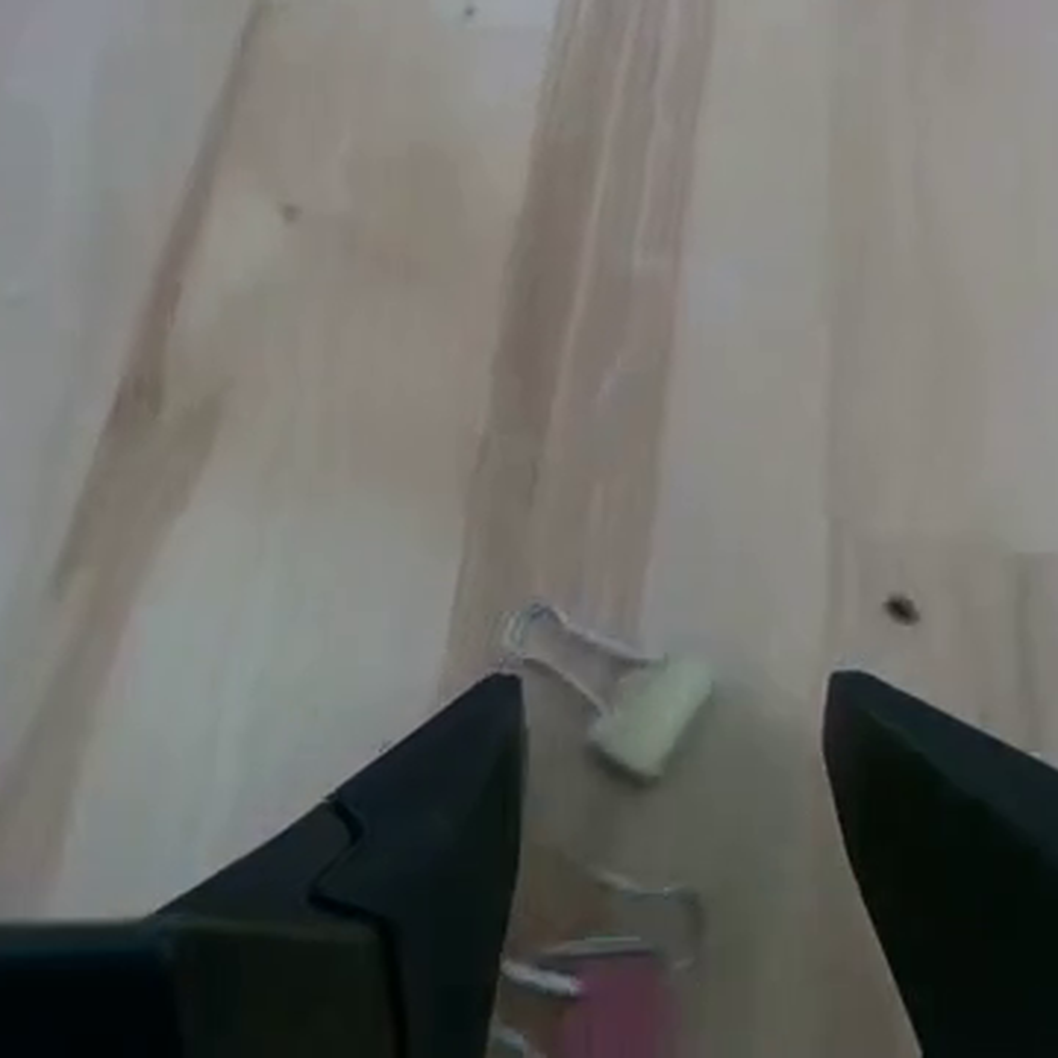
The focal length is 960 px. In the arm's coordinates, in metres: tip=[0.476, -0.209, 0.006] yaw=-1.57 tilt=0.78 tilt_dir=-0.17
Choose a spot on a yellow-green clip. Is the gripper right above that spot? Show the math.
Yellow-green clip: at (645, 712)
Spot straight below the gripper: (646, 725)
Offset right in the image ~ -0.001 m
Offset up in the image ~ 0.001 m
Image right, in the arm's axes = (cos(yaw), sin(yaw)) = (cos(-1.57), sin(-1.57)) = (0.001, -1.000)
Image up, in the arm's axes = (-sin(yaw), cos(yaw)) = (1.000, 0.001)
Move = offset right * image right + offset up * image up = -0.001 * (0.001, -1.000) + 0.001 * (1.000, 0.001) = (0.001, 0.001) m
New position = tip + move = (0.476, -0.209) + (0.001, 0.001) = (0.477, -0.208) m
Length of the move = sqrt(0.001**2 + 0.001**2) = 0.001 m
Lined up (within 0.02 m)? 0.001 < 0.02, so yes
